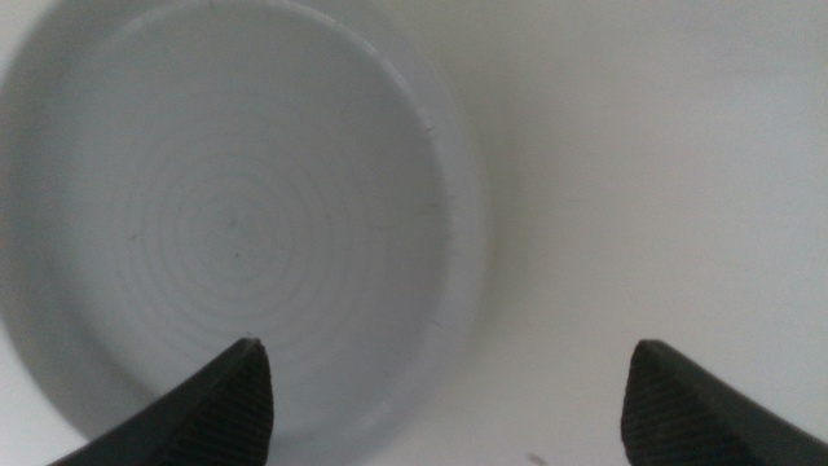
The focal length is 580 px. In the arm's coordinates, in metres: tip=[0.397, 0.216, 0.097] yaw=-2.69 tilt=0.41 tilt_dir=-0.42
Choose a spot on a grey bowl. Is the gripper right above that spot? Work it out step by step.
Grey bowl: pixel (233, 221)
Spot straight below the gripper: (503, 311)
Error right in the image ≈ -0.102 m
Error up in the image ≈ 0.030 m
Image right, in the arm's axes = (cos(yaw), sin(yaw)) = (cos(-2.69), sin(-2.69)) = (-0.900, -0.436)
Image up, in the arm's axes = (-sin(yaw), cos(yaw)) = (0.436, -0.900)
Move = error right × image right + error up × image up = -0.102 × (-0.900, -0.436) + 0.030 × (0.436, -0.900) = (0.105, 0.017) m
Goal = tip + move = (0.397, 0.216) + (0.105, 0.017) = (0.502, 0.233) m
Length of the move = √(0.105² + 0.017²) = 0.106 m
Lined up (within 0.02 m)? 0.106 ≥ 0.02, so no
